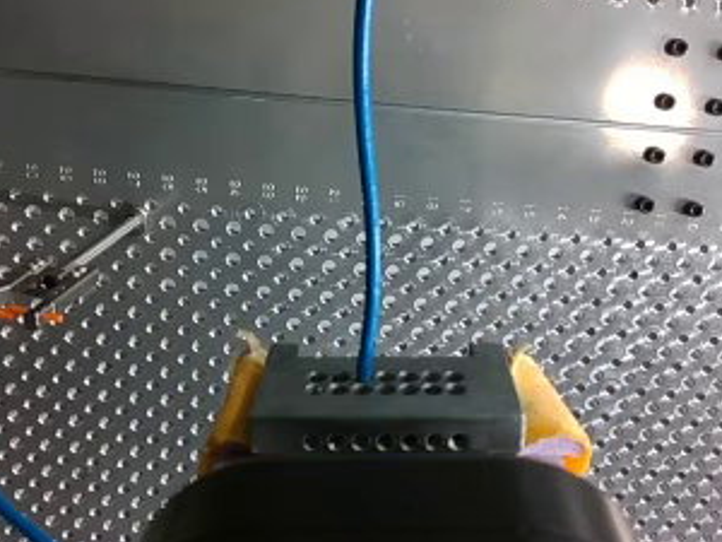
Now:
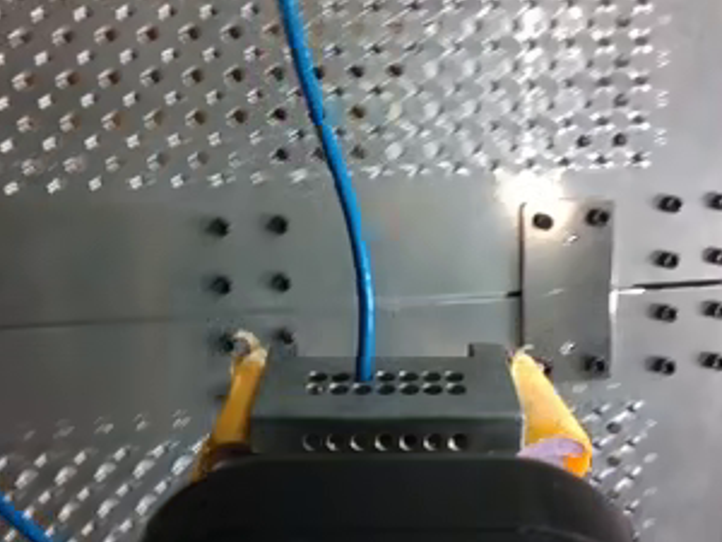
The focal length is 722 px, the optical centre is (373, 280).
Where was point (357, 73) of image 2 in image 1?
out of view
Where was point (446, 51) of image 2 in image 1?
out of view
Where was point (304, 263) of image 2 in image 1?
out of view
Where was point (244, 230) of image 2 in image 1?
[696, 54]
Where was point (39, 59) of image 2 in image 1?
out of view
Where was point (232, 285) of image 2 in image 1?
[671, 104]
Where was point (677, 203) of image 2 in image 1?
out of view
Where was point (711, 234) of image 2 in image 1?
out of view
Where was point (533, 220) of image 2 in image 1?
out of view
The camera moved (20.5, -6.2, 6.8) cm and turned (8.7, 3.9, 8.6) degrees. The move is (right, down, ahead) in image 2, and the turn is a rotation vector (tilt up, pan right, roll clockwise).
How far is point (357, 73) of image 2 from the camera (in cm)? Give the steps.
Same point in image 1: out of view, so can't triangulate
Depth by eye ~ 37.1 cm
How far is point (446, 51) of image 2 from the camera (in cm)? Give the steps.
Same point in image 1: out of view, so can't triangulate
Depth by eye ~ 37.2 cm
